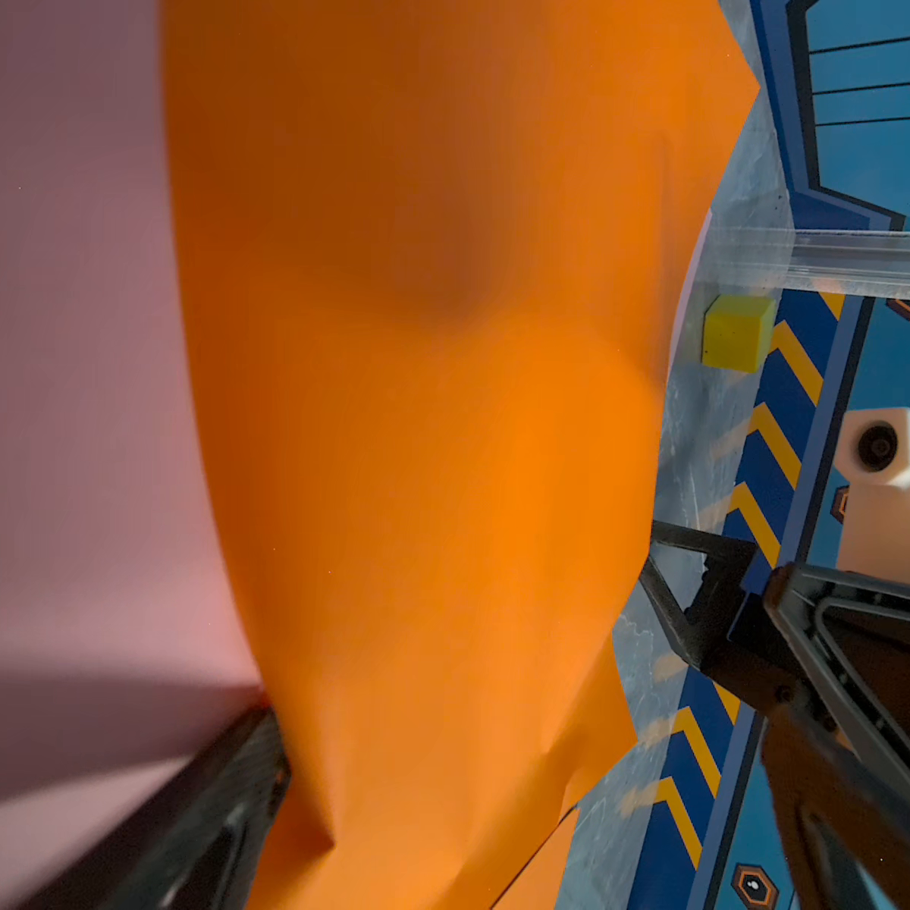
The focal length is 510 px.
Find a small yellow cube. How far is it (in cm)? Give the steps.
Pixel: (740, 317)
Opposite edges: (732, 369), (743, 296)
Apparent size = sqrt((743 - 732)**2 + (369 - 296)**2) = 74 px
Real size ~ 3.8 cm
Depth = focal length * real size / apparent size = 510 * 3.8 / 74 = 26.2 cm
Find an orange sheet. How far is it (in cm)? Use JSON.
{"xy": [447, 175], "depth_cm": 8.9}
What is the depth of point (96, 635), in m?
0.07
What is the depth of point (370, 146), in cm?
7.7
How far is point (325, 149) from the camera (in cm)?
7.3
